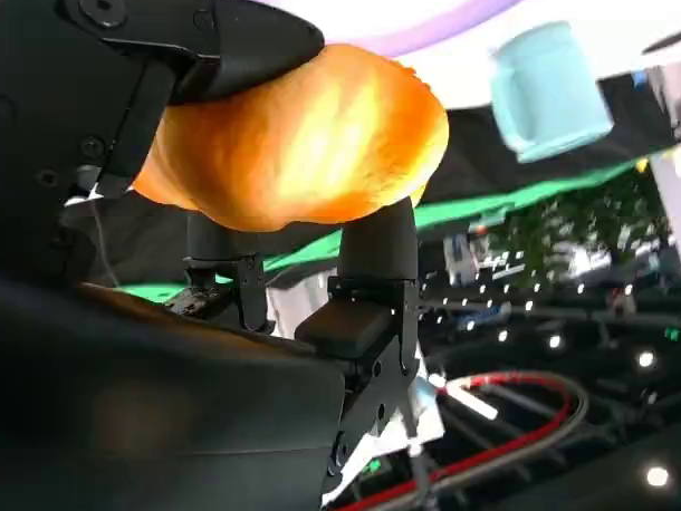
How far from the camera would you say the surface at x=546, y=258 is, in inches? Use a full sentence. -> Seen from the camera, the surface at x=546, y=258 lies at a depth of 147.6 in.
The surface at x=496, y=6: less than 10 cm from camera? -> no
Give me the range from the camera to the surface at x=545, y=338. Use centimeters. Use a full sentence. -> Measured from the camera, the surface at x=545, y=338 is 420.2 cm away.
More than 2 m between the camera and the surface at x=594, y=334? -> yes
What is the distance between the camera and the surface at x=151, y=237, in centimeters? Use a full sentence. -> The estimated depth of the surface at x=151, y=237 from the camera is 74.0 cm.
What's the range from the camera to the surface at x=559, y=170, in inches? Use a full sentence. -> The depth of the surface at x=559, y=170 is 33.4 in.
